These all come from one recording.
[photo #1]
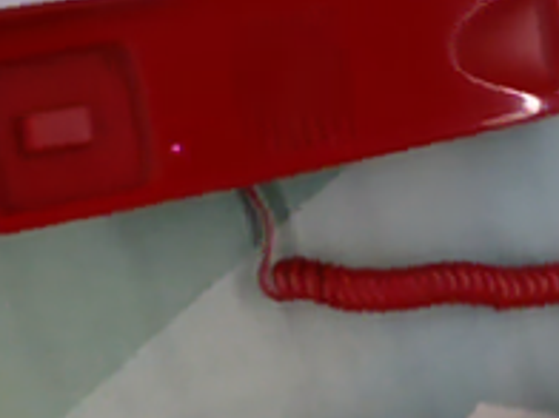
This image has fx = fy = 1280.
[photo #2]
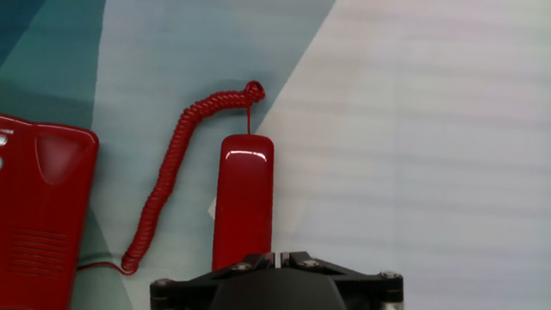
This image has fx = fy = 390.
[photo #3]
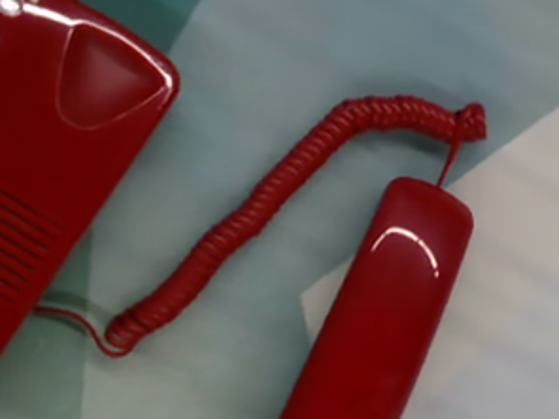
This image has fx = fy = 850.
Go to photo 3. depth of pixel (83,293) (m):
0.387
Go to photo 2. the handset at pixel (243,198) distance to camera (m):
0.315
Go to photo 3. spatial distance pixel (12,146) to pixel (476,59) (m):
0.212
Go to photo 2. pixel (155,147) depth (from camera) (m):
0.340
